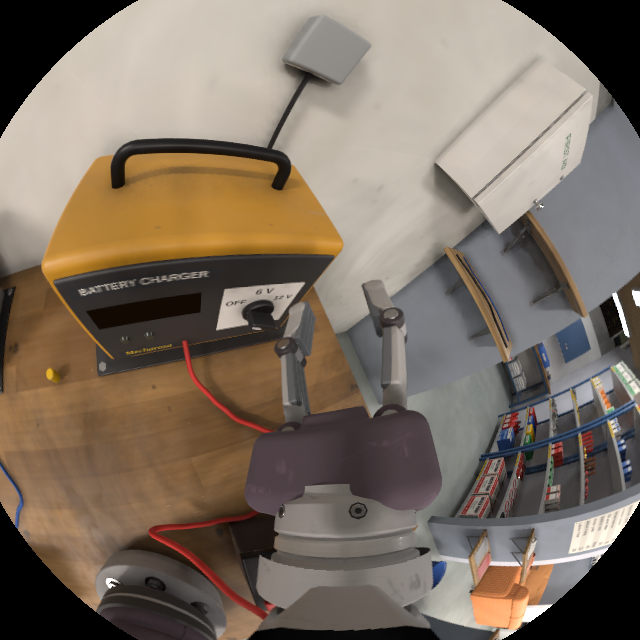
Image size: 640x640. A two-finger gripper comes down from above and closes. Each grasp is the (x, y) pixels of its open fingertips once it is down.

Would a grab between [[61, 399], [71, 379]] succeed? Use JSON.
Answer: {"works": false, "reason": "misses"}

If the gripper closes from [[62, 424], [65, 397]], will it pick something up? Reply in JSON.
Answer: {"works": false, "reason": "misses"}

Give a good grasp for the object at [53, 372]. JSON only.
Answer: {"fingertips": [[52, 389], [59, 364]]}

